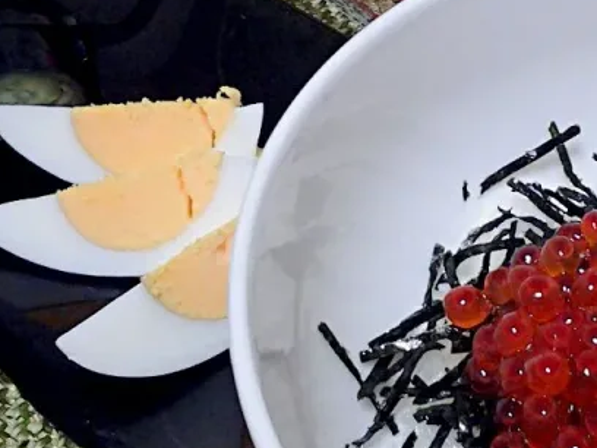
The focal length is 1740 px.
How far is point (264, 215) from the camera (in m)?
0.28
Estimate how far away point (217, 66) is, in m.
0.39
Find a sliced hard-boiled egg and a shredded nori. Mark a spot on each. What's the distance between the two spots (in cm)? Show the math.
Sliced hard-boiled egg: pixel (89, 258), depth ≈ 35.2 cm
Shredded nori: pixel (530, 157), depth ≈ 32.8 cm
Difference across the image ≈ 9.1 cm
Depth difference = 35.2 − 32.8 = 2.4 cm
Straight-line distance = √(difference across the image² + depth difference²) = √(9.1² + 2.4²) = 9.4 cm
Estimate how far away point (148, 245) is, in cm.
35.4
